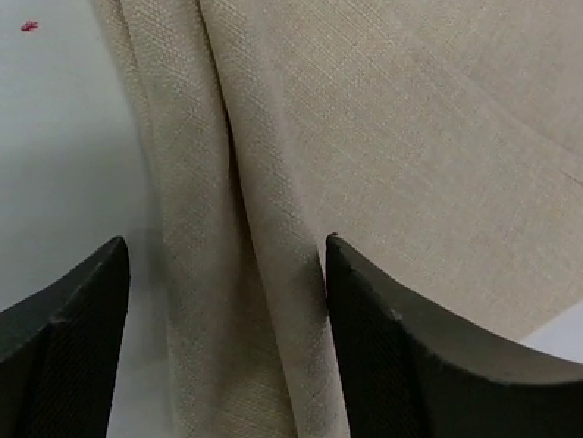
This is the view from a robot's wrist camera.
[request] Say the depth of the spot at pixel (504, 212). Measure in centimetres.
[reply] About 23.1 centimetres.
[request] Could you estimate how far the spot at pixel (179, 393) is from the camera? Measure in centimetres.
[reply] Roughly 15.8 centimetres.
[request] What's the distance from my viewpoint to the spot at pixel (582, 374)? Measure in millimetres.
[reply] The depth is 69 millimetres.
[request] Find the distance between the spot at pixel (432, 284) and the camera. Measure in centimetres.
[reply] 21.9 centimetres or so.
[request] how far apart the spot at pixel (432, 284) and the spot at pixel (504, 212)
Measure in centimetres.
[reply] Close to 4.3 centimetres.
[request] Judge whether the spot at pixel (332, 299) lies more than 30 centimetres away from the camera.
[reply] no
